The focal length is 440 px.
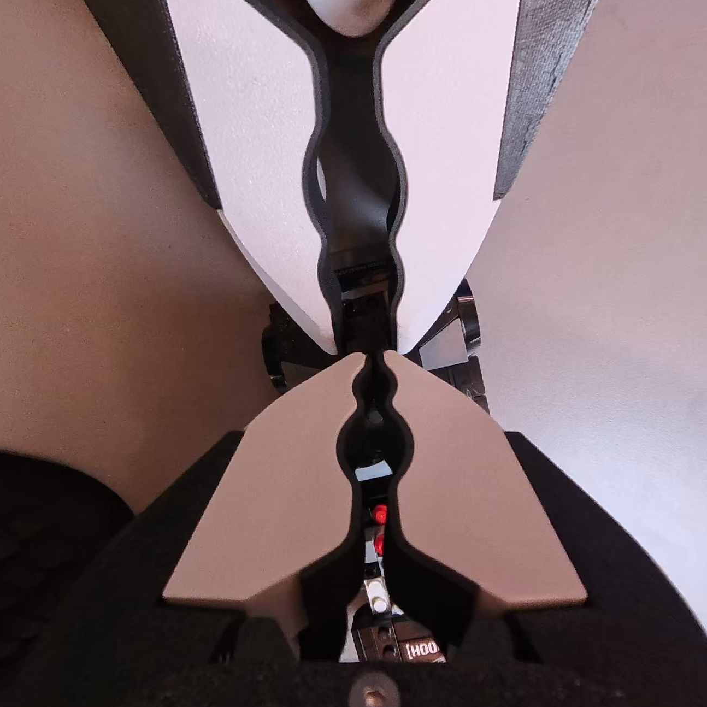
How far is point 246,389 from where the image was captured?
0.188m

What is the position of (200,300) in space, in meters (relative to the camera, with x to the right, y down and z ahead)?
(-0.063, -0.020, 0.189)

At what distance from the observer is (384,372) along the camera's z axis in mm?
120

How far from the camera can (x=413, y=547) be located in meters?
0.068

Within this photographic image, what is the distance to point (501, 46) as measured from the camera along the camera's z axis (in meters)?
0.091

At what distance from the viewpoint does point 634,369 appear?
16.9cm

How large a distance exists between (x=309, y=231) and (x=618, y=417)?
142 millimetres

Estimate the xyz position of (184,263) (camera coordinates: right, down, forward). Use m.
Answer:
(-0.068, -0.035, 0.189)

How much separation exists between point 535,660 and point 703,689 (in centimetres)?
2.0

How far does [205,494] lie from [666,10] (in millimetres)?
218

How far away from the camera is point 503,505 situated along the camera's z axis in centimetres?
7.5

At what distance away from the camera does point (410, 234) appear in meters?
0.113

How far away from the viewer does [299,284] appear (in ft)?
0.407

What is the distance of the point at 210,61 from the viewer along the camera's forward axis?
9.7 centimetres

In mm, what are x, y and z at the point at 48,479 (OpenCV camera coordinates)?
(-129, 55, 189)
